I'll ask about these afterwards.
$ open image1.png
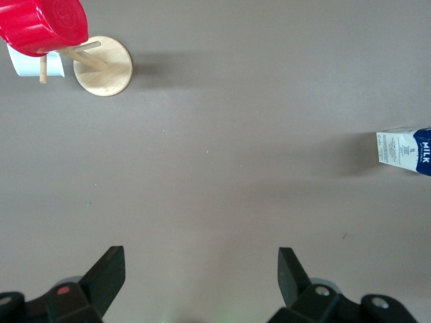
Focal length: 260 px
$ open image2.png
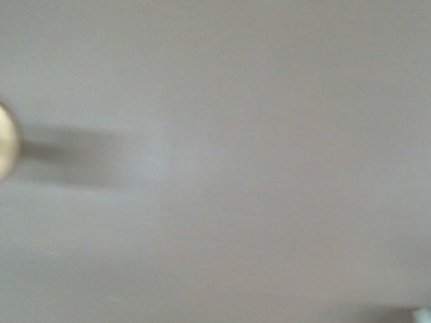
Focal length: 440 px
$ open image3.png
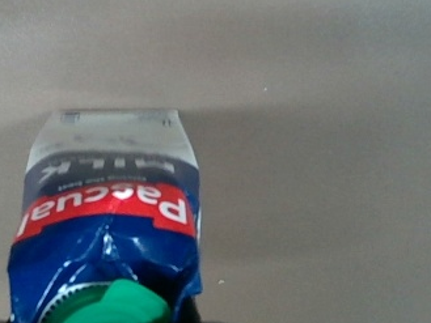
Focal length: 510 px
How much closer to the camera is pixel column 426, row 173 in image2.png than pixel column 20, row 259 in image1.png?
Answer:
0.121 meters.
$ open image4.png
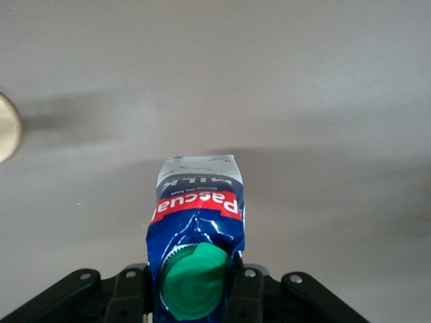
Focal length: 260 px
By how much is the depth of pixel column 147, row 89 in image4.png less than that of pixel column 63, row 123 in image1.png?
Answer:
0.198 meters.
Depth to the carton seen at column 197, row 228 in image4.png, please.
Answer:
Roughly 0.126 meters.
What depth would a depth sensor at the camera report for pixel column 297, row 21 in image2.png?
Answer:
Roughly 0.569 meters.
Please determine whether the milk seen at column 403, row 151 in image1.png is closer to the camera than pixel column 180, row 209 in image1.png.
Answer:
Yes.
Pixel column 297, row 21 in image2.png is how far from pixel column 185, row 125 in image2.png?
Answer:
Roughly 0.194 meters.
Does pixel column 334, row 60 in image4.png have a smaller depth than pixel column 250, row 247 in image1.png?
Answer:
Yes.
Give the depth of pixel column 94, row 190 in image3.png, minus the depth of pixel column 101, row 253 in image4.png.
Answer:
-0.289 meters.
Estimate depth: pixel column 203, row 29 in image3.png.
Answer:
Roughly 0.297 meters.
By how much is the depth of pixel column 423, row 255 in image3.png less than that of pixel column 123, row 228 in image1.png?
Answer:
0.274 meters.
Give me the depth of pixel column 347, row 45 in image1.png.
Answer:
Roughly 0.564 meters.
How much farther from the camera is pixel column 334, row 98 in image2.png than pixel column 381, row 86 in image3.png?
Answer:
0.230 meters.
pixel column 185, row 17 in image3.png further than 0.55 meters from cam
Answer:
No.
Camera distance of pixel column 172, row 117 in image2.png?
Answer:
Roughly 0.590 meters.
